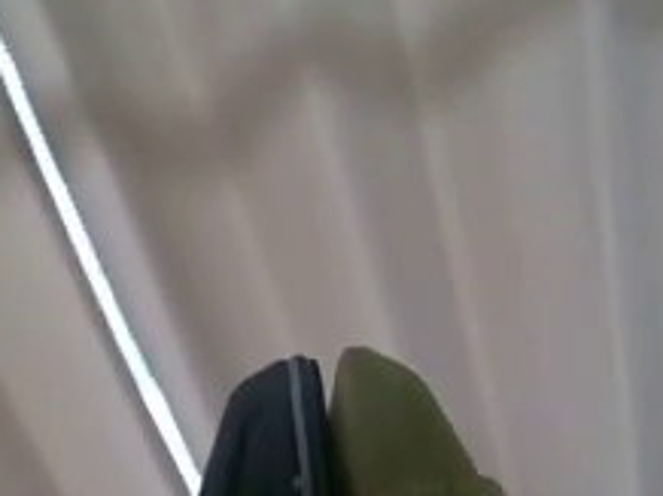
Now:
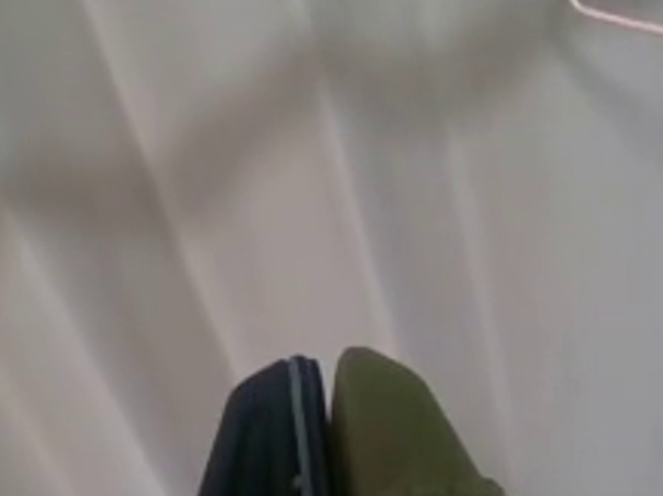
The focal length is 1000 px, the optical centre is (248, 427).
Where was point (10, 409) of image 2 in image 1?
[257, 262]
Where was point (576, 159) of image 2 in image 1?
out of view
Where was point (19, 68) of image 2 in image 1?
out of view
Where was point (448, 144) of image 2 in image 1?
out of view
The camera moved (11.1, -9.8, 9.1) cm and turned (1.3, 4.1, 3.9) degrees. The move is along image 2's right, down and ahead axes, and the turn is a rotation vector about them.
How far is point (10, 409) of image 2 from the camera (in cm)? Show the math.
In image 1: (257, 262)
Lens distortion: small
Without the rotation = (257, 262) rotated by (-1.3, -4.1, -3.9) degrees = (175, 287)
Parallax in x = 175 - 10 = 165 px
Pixels from centre = 175 - 248 = -73 px
Depth = (focal length * move right - pixels from centre * move ahead) / parallax = (1000 * 11.1 - (-73) * 9.1) / 165 = (11100 - (-664.3)) / 165 = 11764.3 / 165 = 71.3 cm
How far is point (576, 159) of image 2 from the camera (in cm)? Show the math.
In image 1: out of view, so can't triangulate
Estimated depth ≈ 68.6 cm
